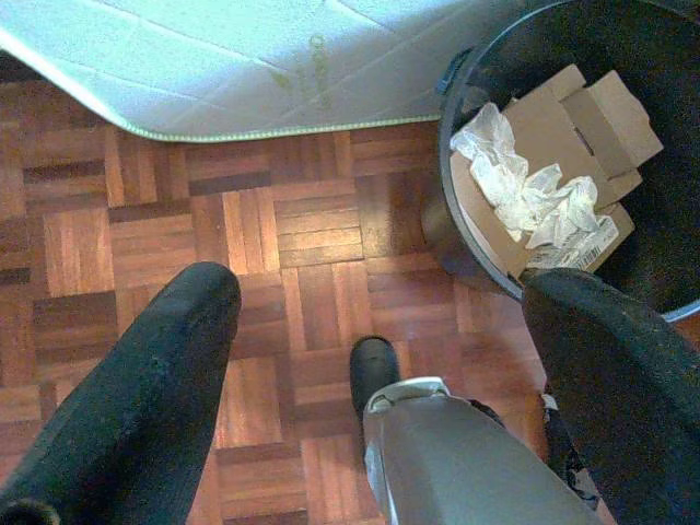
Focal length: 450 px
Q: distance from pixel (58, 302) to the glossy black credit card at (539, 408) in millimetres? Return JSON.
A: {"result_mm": null}
